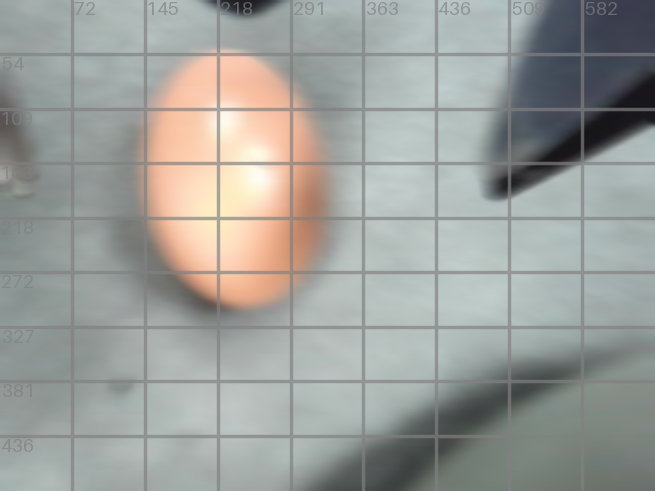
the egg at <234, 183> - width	4.4 cm
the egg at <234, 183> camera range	14.9 cm
